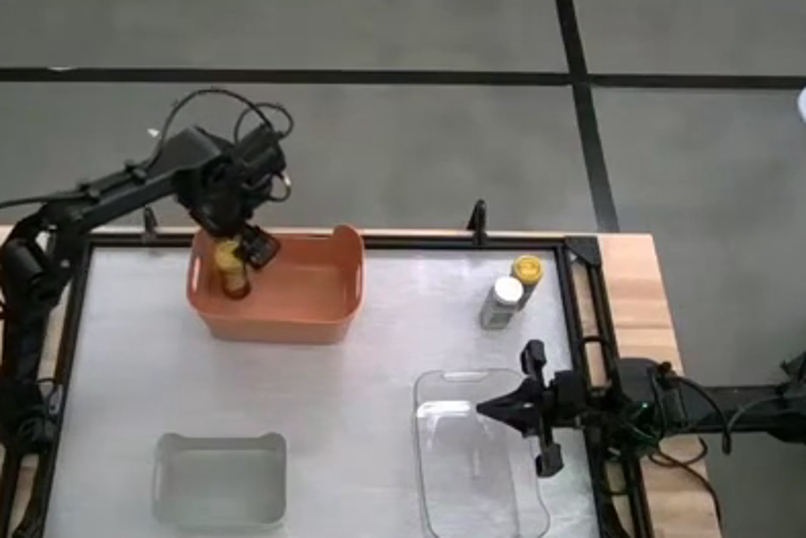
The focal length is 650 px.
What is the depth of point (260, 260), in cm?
95.8
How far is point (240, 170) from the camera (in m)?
0.83
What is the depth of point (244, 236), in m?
0.97
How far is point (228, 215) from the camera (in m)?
0.92
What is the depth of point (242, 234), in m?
0.97
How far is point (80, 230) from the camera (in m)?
0.73
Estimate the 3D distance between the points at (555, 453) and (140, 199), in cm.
59.9
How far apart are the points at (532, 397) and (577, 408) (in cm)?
8.6
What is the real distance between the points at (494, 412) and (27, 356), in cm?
61.8
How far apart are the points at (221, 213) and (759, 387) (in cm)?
76.2
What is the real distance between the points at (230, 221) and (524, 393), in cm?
47.2
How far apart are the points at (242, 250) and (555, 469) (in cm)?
52.3
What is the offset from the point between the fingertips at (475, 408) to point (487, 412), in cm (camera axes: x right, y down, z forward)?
1.4, 0.5, -1.0
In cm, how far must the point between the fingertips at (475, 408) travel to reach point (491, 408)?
2.2
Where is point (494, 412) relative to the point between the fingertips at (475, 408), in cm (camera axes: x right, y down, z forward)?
2.1, 0.4, -1.2
